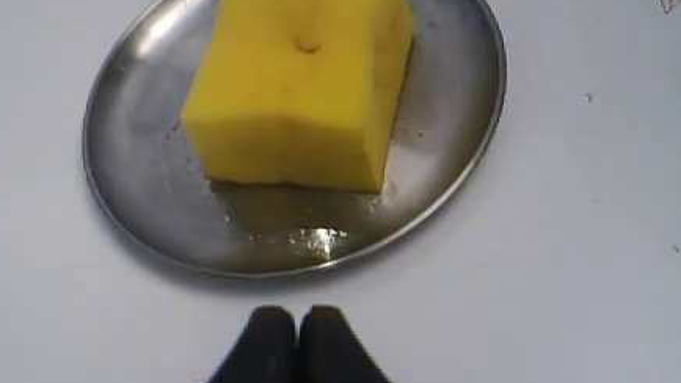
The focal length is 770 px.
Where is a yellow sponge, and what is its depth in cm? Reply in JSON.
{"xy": [303, 69], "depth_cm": 41.4}
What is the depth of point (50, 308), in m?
0.448
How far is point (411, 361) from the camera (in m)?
0.375
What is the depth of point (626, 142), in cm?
41.3
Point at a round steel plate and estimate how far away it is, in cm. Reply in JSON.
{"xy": [452, 109], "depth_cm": 44.7}
